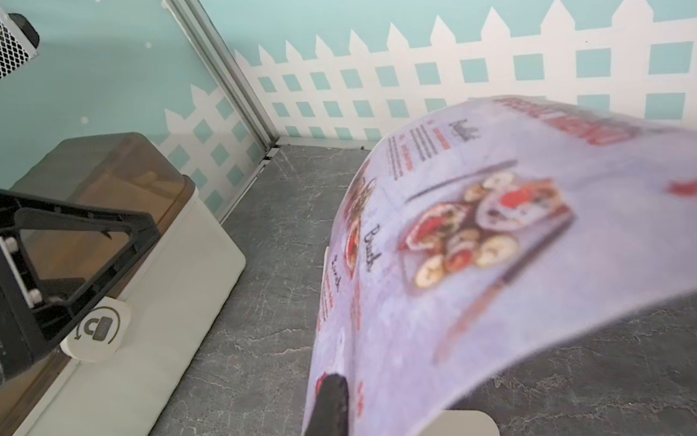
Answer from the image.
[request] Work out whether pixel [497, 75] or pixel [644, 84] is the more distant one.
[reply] Pixel [497, 75]
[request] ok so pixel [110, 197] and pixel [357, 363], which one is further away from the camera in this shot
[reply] Pixel [110, 197]
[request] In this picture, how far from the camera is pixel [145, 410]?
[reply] 42.2 cm
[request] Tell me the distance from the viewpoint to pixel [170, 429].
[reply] 43.2 cm
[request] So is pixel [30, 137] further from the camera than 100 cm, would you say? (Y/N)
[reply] N
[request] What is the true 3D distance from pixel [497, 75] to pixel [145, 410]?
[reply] 50.6 cm
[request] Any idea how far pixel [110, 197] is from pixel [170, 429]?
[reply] 23.1 cm
